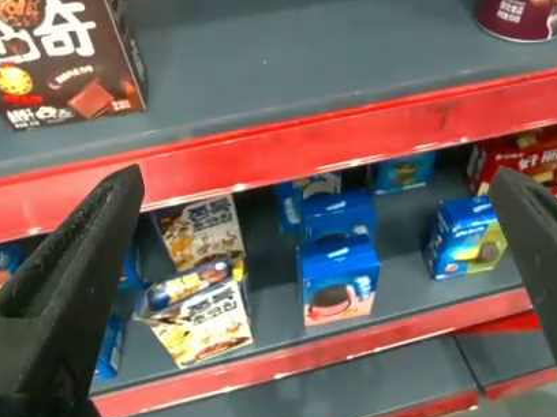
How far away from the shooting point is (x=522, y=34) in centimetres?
31.9

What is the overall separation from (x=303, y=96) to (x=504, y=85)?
0.460 ft

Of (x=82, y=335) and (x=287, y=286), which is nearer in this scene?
(x=82, y=335)

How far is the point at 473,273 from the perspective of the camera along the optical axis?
66.3 cm

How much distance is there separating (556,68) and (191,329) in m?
0.438

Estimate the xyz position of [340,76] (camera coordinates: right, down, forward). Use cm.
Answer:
(4.3, -9.1, 30.7)

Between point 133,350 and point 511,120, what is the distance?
52.9cm

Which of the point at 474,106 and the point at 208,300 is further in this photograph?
the point at 208,300

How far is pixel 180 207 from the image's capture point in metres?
0.575

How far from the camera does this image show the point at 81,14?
240mm

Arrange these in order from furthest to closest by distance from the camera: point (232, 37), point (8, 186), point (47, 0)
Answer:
1. point (232, 37)
2. point (8, 186)
3. point (47, 0)

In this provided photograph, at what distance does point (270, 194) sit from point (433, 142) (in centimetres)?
46.7

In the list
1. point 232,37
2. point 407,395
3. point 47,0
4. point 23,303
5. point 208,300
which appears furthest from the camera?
point 407,395

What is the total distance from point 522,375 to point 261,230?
69.4 cm

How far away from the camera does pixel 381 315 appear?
63.1cm

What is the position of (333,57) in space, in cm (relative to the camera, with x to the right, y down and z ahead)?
(4.0, -10.9, 32.1)

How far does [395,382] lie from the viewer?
959 mm

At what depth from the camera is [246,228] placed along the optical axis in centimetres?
72.6

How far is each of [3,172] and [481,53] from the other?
330mm

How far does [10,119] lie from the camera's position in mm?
283

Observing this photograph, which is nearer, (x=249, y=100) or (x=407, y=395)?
(x=249, y=100)

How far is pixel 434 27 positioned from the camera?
34.0 cm

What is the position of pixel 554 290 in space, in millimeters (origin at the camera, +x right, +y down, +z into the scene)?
(60, 18, 96)
